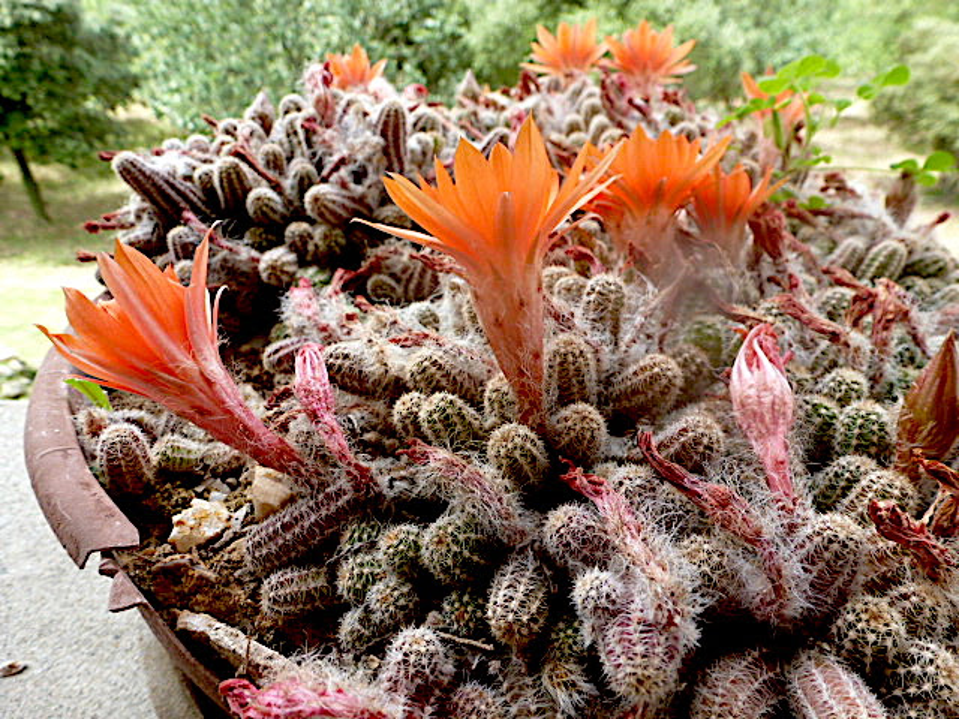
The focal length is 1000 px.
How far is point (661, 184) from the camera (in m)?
0.248
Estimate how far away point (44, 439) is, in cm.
25.4
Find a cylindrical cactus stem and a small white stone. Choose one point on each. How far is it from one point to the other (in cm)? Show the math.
Cylindrical cactus stem: at (300, 526), depth ≈ 22.0 cm
Small white stone: at (198, 525), depth ≈ 24.0 cm
Gap across the image ≈ 2.8 cm
Depth gap = 24.0 − 22.0 = 2.0 cm
Total distance = √(gap across the image² + depth gap²) = √(2.8² + 2.0²) = 3.4 cm
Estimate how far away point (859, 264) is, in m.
0.321
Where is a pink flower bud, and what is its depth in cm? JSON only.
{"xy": [764, 408], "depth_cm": 20.5}
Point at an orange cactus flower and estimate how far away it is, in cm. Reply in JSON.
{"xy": [502, 240], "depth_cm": 20.0}
